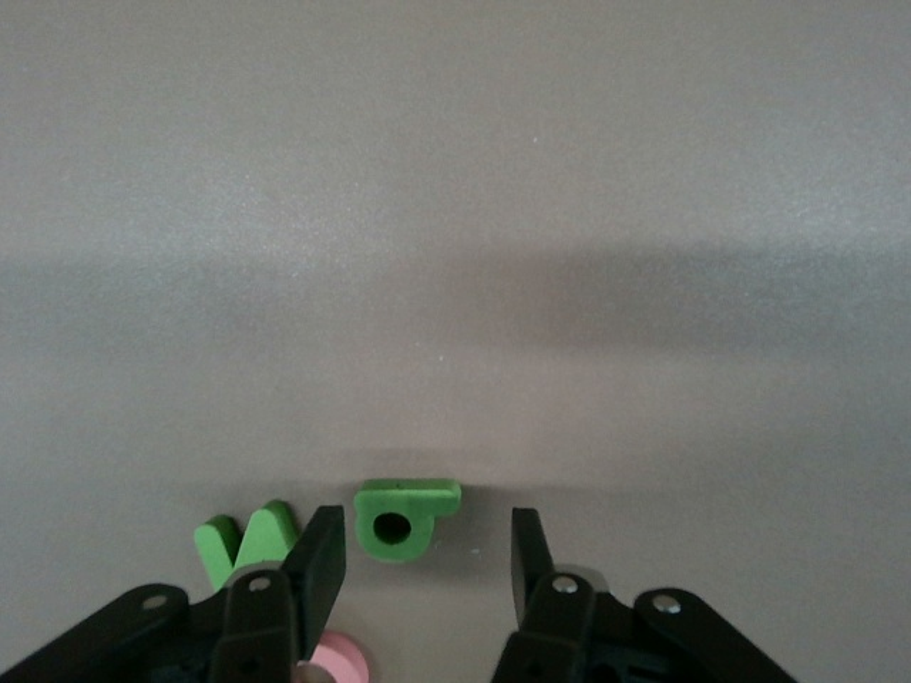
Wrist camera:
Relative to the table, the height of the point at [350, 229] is 0.000 meters.
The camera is 0.165 meters above the table.
